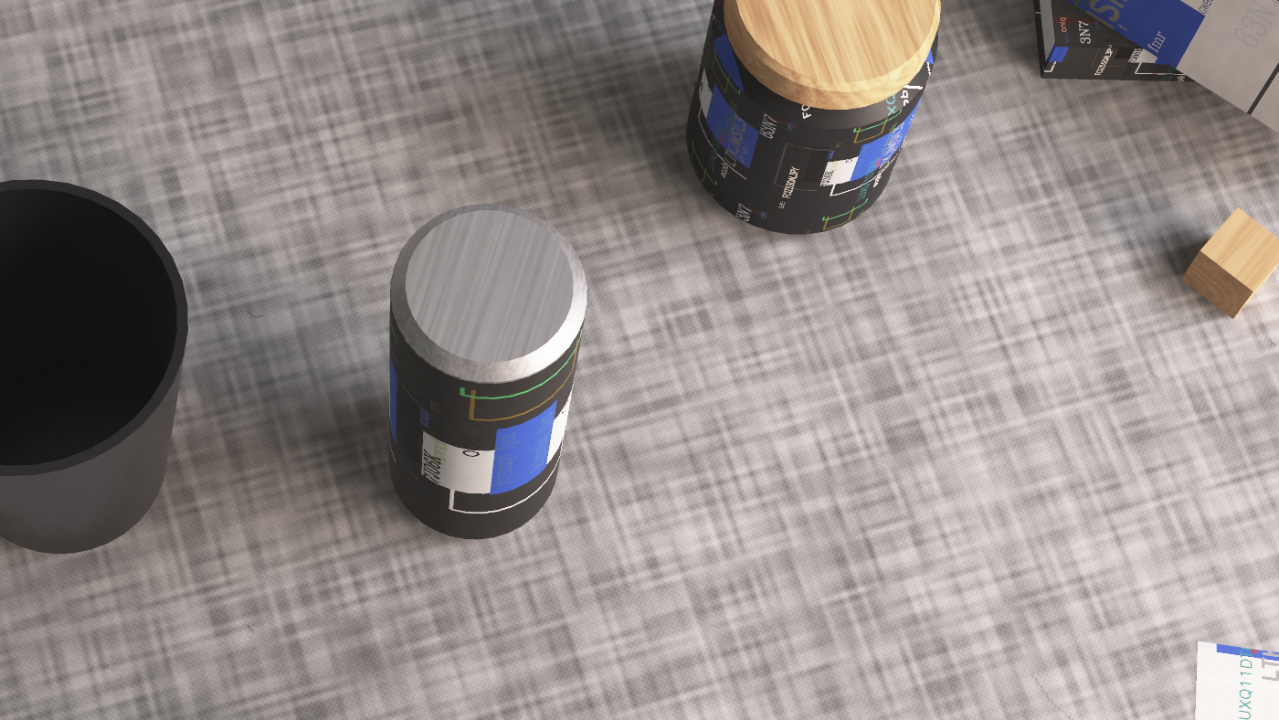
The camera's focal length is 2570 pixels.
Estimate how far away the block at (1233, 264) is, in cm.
84.7
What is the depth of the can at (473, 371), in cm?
71.8
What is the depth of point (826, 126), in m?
0.78
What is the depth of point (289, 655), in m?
0.78
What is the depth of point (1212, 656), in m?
0.81
